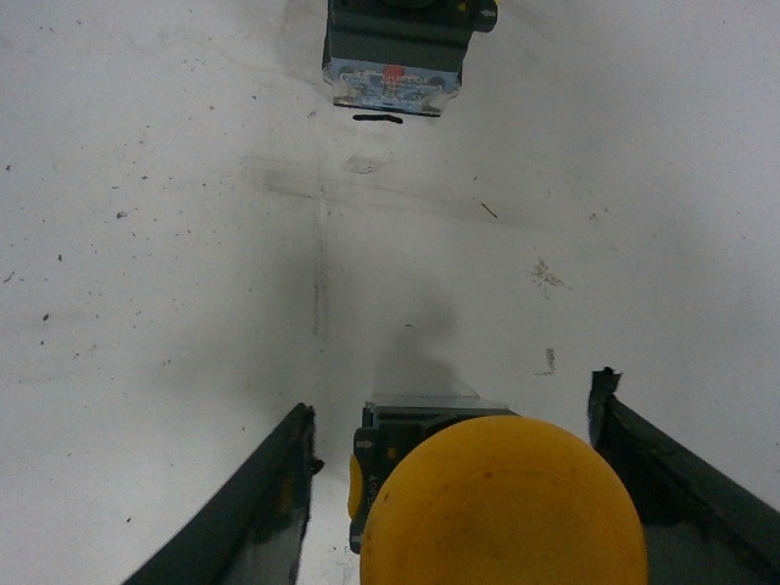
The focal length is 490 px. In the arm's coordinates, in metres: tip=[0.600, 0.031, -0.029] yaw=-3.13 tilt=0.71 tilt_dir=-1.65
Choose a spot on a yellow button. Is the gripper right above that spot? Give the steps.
Yellow button: pixel (502, 501)
Spot straight below the gripper: (428, 407)
Offset right in the picture ~ 0.003 m
Offset up in the picture ~ -0.011 m
Picture right, in the arm's axes = (cos(yaw), sin(yaw)) = (cos(-3.13), sin(-3.13)) = (-1.000, -0.012)
Picture up, in the arm's axes = (-sin(yaw), cos(yaw)) = (0.012, -1.000)
Move = offset right * picture right + offset up * picture up = 0.003 * (-1.000, -0.012) + (-0.011) * (0.012, -1.000) = (-0.003, 0.011) m
Target = tip + move = (0.600, 0.031) + (-0.003, 0.011) = (0.597, 0.042) m
Length of the move = sqrt((-0.003)**2 + 0.011**2) = 0.011 m
Lined up (within 0.02 m)? 0.011 < 0.02, so yes
